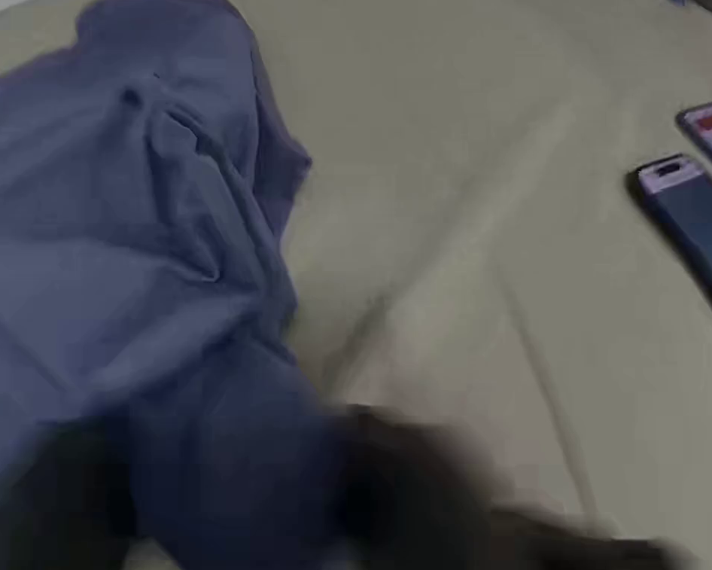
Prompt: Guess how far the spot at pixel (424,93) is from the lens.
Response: about 247 mm

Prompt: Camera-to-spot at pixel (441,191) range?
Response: about 196 mm

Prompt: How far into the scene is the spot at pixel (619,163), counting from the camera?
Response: about 218 mm

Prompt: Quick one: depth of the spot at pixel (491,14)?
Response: about 334 mm

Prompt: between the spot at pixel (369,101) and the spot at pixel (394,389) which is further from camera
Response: the spot at pixel (369,101)

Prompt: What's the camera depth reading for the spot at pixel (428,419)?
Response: about 136 mm

